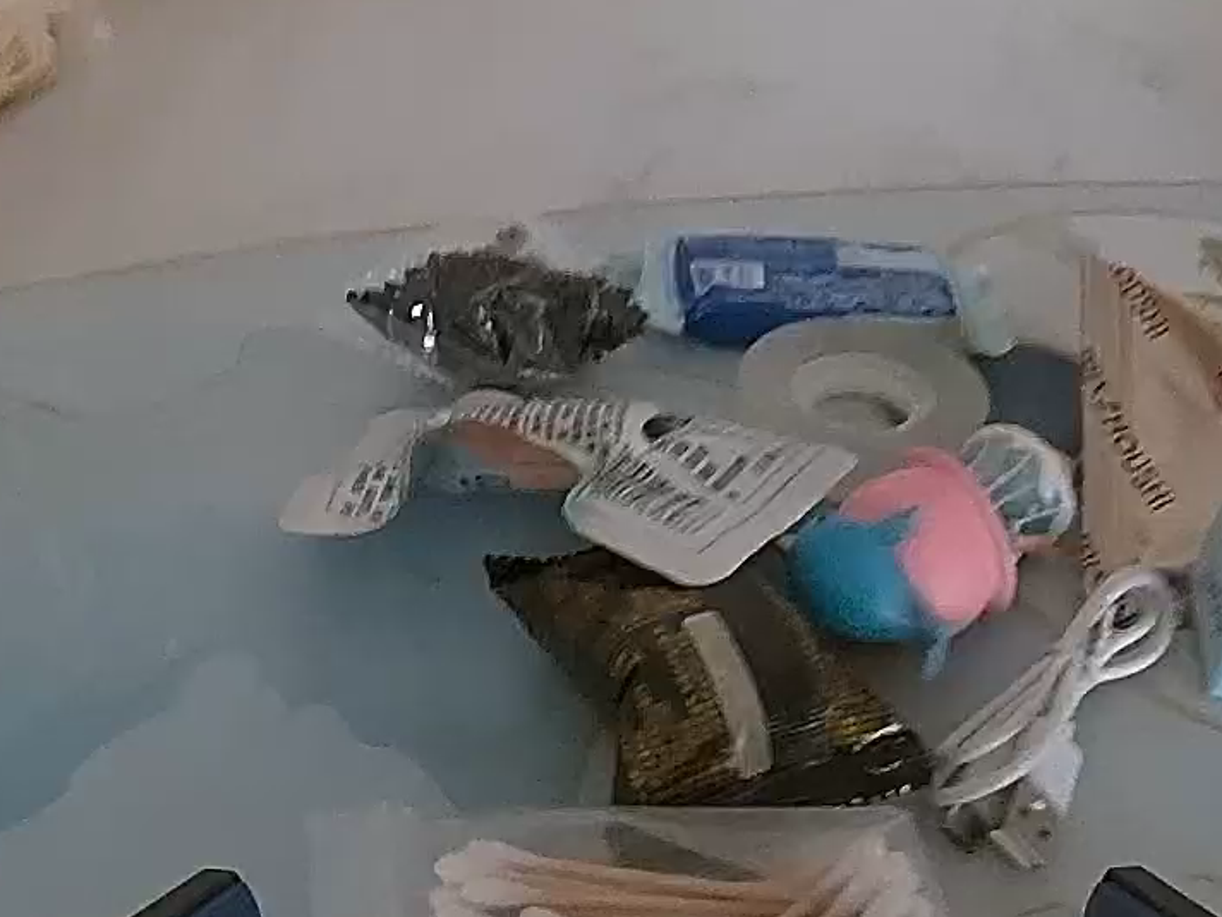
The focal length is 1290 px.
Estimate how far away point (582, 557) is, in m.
0.23
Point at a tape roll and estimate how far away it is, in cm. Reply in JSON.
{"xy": [874, 387], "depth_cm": 30.6}
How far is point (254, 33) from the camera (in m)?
0.50
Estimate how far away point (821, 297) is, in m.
0.32
